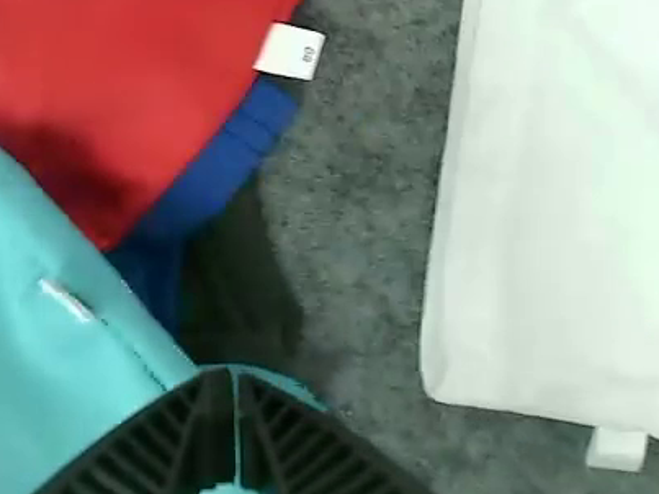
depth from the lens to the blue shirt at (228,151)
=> roughly 201 millimeters
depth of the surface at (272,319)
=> roughly 210 millimeters
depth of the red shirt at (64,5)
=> roughly 189 millimeters
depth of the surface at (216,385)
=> roughly 124 millimeters
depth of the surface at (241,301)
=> roughly 209 millimeters
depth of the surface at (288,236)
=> roughly 210 millimeters
